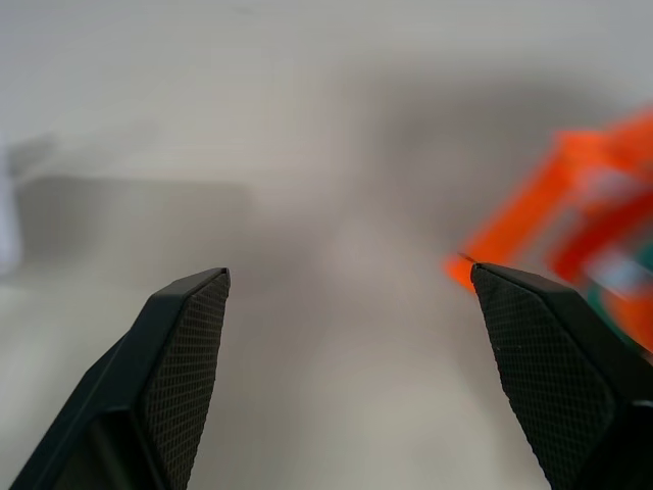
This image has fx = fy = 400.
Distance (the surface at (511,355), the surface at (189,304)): 6cm
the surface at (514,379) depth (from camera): 8cm
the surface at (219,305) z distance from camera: 10cm
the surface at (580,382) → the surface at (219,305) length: 7cm
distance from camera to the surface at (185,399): 7cm
